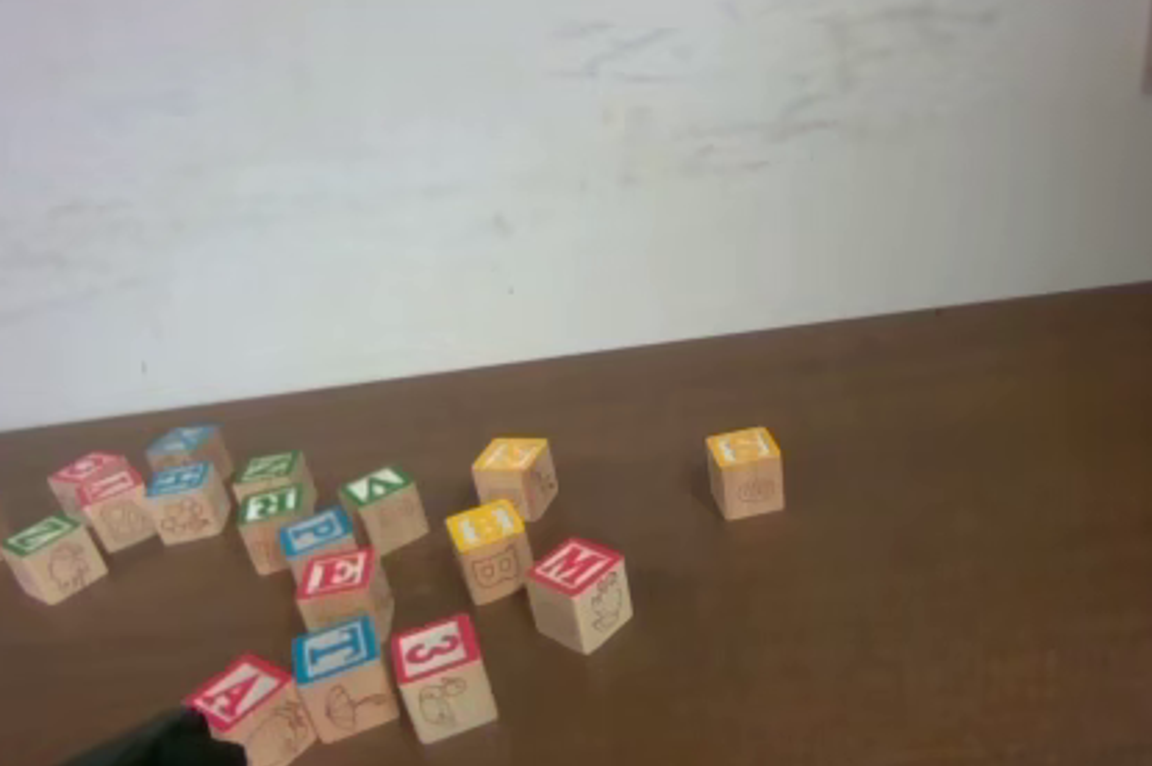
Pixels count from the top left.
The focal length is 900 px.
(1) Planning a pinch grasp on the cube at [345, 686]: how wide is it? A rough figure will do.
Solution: 0.03 m.
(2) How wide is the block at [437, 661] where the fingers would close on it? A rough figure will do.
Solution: 0.03 m.
